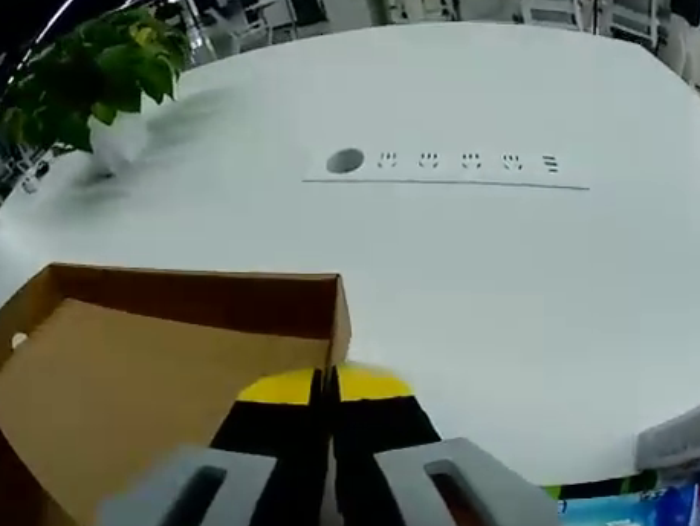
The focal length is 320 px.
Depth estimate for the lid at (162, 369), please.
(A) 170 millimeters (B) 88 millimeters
(A)
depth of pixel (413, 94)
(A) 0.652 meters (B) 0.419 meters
(B)
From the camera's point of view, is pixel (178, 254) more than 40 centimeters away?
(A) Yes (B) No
(B)
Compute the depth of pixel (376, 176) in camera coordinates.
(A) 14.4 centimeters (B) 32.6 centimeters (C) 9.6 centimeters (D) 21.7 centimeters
(B)
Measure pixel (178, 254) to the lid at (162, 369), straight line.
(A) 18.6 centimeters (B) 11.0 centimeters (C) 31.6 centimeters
(A)
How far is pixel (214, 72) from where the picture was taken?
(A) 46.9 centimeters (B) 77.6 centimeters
(B)
